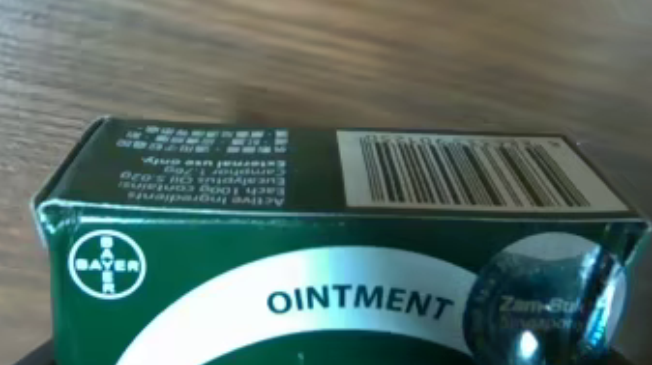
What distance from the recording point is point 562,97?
136 mm

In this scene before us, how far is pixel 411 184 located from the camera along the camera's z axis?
0.223 feet

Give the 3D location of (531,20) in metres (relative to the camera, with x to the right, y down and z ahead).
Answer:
(0.043, -0.034, 0.129)

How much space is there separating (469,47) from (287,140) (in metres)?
0.067

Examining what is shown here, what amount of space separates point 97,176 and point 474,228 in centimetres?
3.9

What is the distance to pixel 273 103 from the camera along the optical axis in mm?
128

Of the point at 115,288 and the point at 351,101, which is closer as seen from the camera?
the point at 115,288

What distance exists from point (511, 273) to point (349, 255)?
17mm

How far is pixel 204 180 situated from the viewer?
0.066 m

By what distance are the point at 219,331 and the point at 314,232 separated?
0.015 metres

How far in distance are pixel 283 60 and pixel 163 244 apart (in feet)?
0.232

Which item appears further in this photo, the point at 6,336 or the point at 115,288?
the point at 6,336

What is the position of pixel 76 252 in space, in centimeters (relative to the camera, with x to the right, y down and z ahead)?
(-2.4, 0.7, 6.2)

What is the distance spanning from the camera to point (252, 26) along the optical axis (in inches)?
4.79

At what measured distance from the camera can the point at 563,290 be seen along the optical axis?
0.218 ft

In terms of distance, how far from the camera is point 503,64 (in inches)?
5.18

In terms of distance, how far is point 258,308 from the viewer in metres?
0.065

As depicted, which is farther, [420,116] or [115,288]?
[420,116]

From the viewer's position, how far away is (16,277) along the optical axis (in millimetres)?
135

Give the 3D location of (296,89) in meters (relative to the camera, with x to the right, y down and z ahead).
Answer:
(-0.006, -0.019, 0.128)
